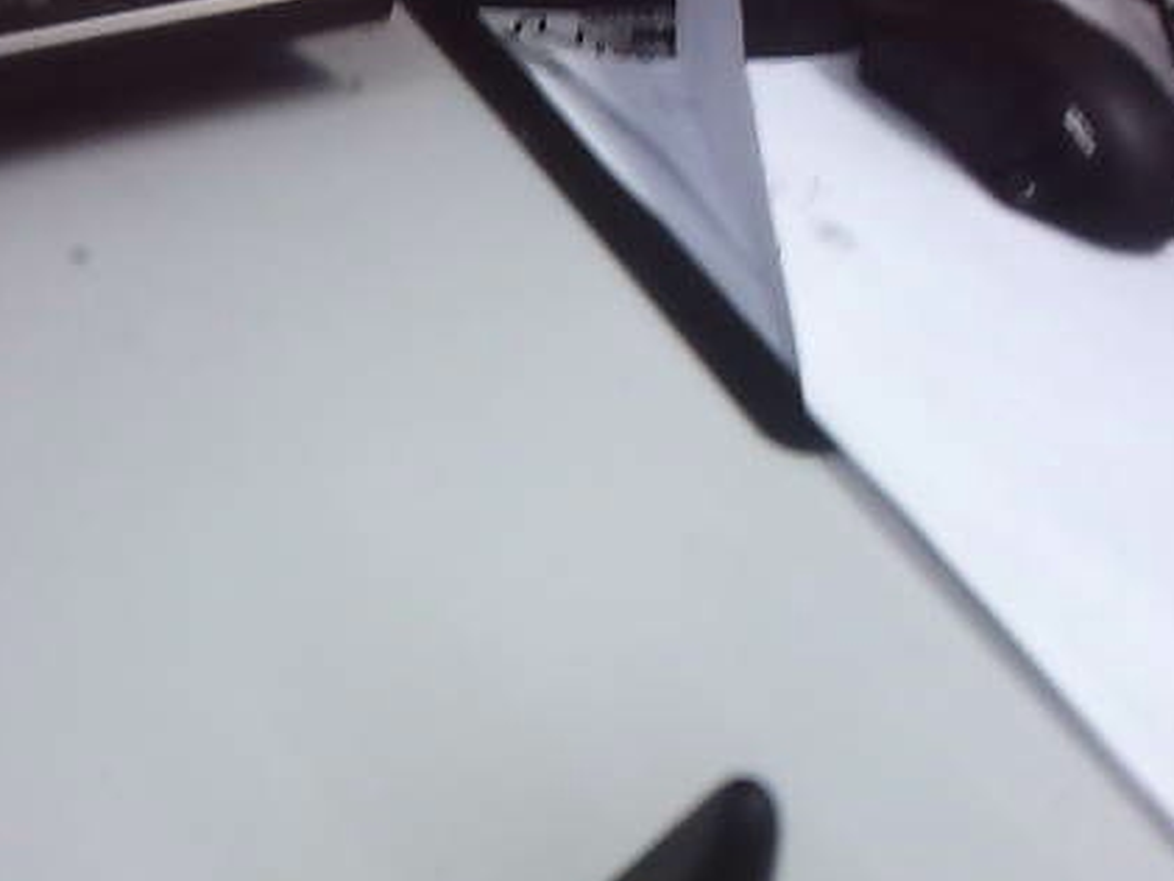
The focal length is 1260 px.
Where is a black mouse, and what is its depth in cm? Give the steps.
Position in the image: (1030, 96)
Edge pixels: (978, 176), (1100, 34)
Span in the image = √((1100 - 978)² + (176 - 34)²) = 187 px
Actual span ≈ 5.3 cm
Depth = focal length · actual span / span in the image = 1260 · 5.3 / 187 = 35.7 cm
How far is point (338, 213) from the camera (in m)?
0.261
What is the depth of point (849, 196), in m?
0.332
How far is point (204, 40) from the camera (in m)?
0.253
